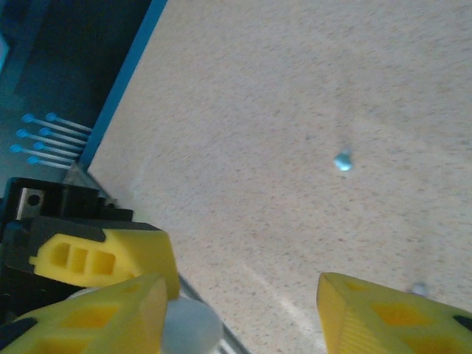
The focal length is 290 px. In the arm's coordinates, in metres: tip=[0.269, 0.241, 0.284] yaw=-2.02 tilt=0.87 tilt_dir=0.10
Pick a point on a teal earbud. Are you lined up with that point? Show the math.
Teal earbud: pixel (343, 161)
Where the gripper would land if lowered vertically: (371, 263)
Gap right in the image: about -0.015 m
Gap up in the image: about 0.117 m
Image right, in the arm's axes = (cos(yaw), sin(yaw)) = (cos(-2.02), sin(-2.02)) = (-0.434, -0.901)
Image up, in the arm's axes = (-sin(yaw), cos(yaw)) = (0.901, -0.434)
Move = gap right * image right + gap up * image up = -0.015 * (-0.434, -0.901) + 0.117 * (0.901, -0.434) = (0.112, -0.037) m
Goal = tip + move = (0.269, 0.241) + (0.112, -0.037) = (0.381, 0.204) m
Length of the move = sqrt(0.112^2 + (-0.037)^2) = 0.118 m
Lined up (within 0.02 m)? 0.118 >= 0.02, so no
